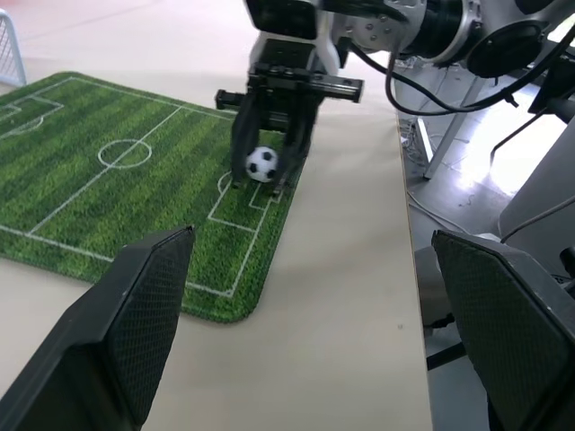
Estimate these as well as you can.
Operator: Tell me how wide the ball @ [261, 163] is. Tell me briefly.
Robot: Looks like 1.8 cm.
